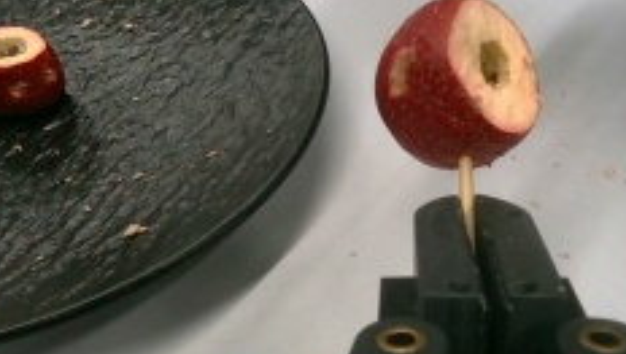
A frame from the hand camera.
Question: Check whether the spot at (508, 347) lies at a greater depth than the spot at (155, 1).
Answer: No

Question: Tell me the distance from the camera to the black plate at pixel (106, 160). Reply in plain English.
Answer: It's roughly 7.8 inches from the lens.

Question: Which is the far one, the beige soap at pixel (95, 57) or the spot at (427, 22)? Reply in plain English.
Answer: I can't find the beige soap in this picture.

